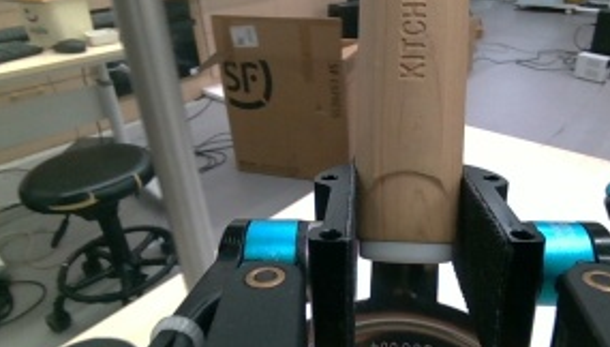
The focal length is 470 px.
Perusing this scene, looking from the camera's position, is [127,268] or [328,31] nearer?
[127,268]

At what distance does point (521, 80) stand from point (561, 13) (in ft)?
6.971

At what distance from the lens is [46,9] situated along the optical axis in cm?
152.8

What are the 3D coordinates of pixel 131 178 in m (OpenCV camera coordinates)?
(-0.421, 0.014, 1.202)

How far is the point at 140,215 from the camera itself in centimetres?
184.3

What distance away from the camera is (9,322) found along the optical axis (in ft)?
4.669

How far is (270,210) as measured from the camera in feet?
5.955

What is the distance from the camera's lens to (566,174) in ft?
2.067

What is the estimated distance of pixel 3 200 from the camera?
2065mm

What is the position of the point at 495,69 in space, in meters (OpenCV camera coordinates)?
(1.374, -0.750, 3.220)

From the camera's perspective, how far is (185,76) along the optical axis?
2.948 m

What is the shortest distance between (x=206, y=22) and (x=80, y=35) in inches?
55.42

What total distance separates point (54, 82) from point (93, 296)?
0.981 meters

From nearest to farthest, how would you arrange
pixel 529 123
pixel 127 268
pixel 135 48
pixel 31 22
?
1. pixel 135 48
2. pixel 127 268
3. pixel 31 22
4. pixel 529 123

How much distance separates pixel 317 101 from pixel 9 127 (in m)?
1.138

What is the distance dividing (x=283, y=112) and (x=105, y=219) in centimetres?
81.0

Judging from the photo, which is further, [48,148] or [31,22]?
[48,148]

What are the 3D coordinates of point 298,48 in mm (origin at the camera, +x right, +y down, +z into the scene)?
(-18, -456, 1718)

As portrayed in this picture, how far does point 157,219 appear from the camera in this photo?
1814mm

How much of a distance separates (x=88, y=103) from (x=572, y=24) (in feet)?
13.758

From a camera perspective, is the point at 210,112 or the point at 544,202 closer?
the point at 544,202

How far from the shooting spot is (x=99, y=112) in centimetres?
203.1

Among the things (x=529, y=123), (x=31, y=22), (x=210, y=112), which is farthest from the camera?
(x=210, y=112)
